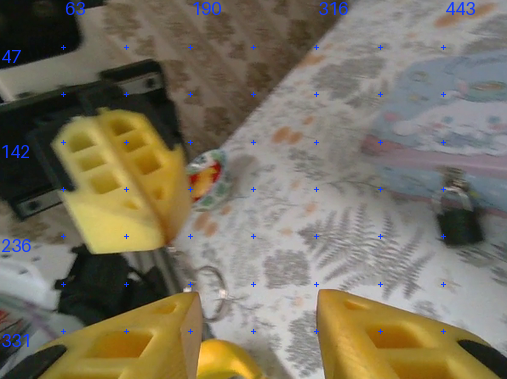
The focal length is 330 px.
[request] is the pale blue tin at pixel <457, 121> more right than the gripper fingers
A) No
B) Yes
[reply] B)
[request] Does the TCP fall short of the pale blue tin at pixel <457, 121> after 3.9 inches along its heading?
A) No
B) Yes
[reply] B)
